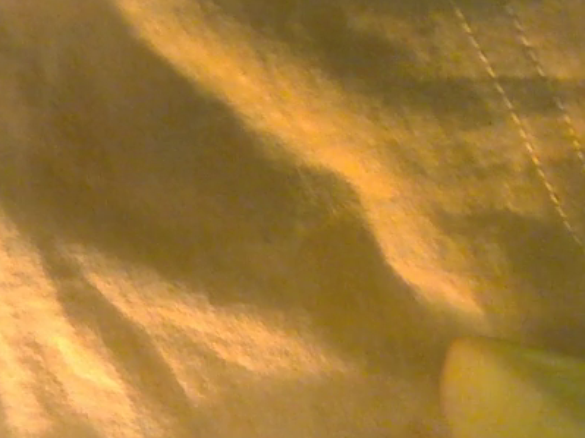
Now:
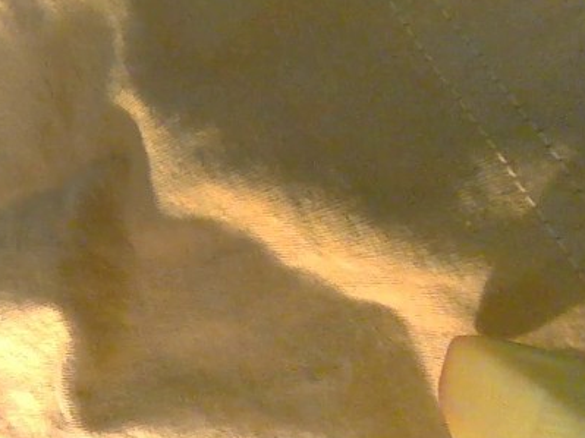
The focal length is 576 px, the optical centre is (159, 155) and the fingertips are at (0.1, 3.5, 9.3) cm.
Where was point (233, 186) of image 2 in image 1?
[208, 43]
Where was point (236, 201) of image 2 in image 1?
[210, 58]
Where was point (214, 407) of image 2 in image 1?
[170, 264]
